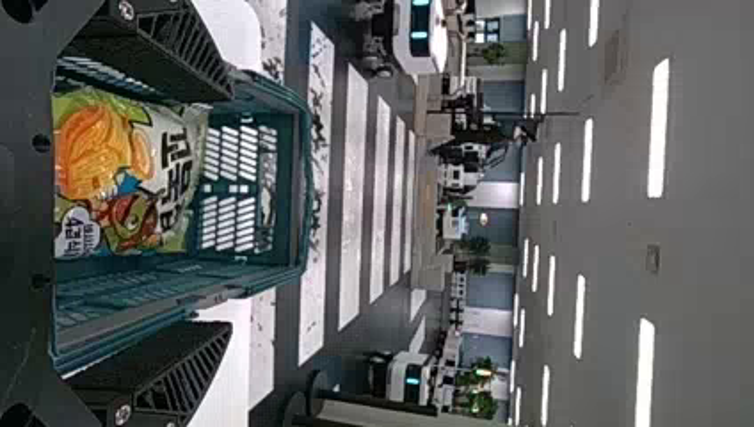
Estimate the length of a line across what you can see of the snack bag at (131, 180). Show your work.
Physical span: about 14.3 cm
Edges: (130, 99), (132, 252)
Span in pixels = sqrt((132 - 130)^2 + (252 - 99)^2) = 153 px
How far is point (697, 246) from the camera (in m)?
2.83
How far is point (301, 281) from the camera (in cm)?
250.4
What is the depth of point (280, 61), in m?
2.12
